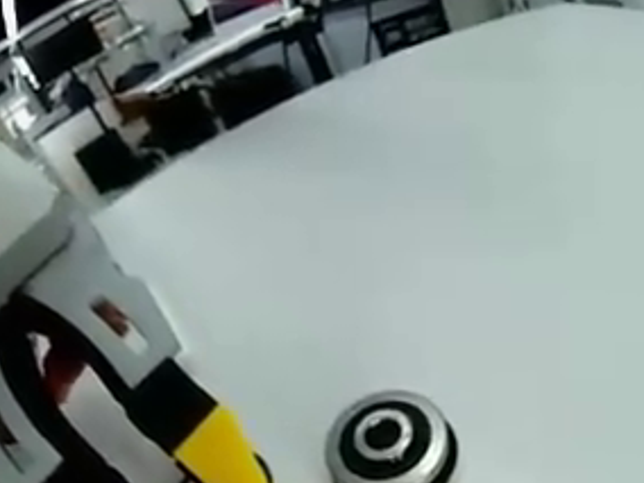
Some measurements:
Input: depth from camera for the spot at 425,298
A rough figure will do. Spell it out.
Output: Nine inches.
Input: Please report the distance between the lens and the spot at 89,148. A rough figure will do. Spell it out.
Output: One hundred thirty-five inches.
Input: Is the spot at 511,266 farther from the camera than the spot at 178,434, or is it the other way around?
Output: The spot at 511,266.
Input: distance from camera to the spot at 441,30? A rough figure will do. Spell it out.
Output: Eighty-three inches.
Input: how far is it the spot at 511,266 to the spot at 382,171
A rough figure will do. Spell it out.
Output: Six inches.
